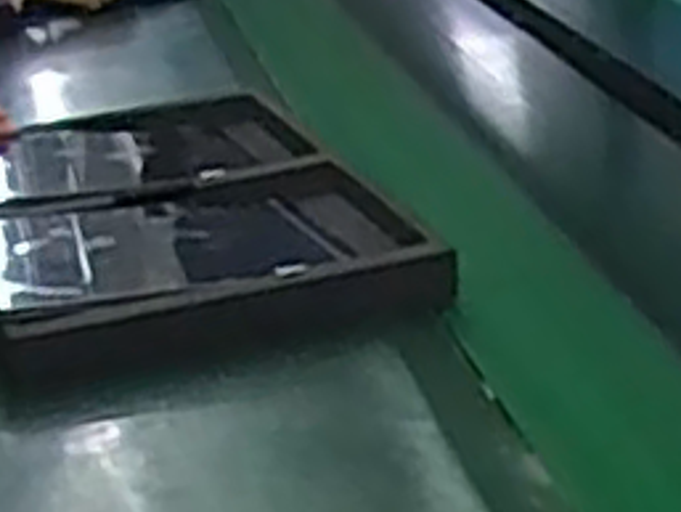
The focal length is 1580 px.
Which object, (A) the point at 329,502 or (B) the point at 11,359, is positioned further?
(B) the point at 11,359

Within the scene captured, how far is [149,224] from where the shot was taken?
44.94 inches

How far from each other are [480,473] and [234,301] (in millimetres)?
225

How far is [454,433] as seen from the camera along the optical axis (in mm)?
881

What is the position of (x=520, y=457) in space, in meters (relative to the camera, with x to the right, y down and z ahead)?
(0.094, 0.106, 0.847)

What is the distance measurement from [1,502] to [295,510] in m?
0.16

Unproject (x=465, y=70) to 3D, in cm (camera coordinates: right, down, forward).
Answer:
(15.5, -23.3, 200.9)

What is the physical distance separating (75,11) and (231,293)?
91.2cm

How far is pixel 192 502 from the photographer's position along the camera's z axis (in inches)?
32.67

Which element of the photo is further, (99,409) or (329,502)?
(99,409)

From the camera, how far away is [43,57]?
1742 millimetres

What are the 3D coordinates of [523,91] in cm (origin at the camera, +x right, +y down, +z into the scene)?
(23.5, -21.3, 207.6)

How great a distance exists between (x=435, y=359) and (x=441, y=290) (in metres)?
0.05

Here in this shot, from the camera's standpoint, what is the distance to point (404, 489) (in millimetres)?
818

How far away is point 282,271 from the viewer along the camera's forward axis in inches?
40.10

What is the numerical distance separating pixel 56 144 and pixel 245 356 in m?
0.42

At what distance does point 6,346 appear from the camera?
967mm

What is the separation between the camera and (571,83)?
2046 mm

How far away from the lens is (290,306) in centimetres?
100.6

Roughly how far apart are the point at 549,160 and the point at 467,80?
0.803 ft
